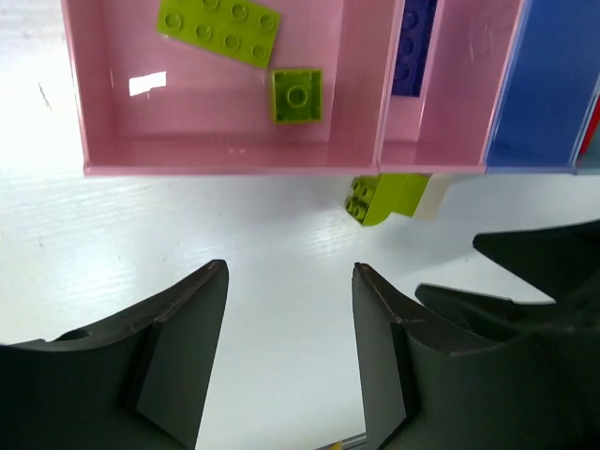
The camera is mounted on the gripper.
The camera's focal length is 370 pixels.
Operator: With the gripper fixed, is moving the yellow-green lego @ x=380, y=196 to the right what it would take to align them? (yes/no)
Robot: no
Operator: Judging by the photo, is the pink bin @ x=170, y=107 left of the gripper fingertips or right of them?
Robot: left
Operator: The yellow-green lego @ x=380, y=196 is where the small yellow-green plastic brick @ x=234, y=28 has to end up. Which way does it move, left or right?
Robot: right
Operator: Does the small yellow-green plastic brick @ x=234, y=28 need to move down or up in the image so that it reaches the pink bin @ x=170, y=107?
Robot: down
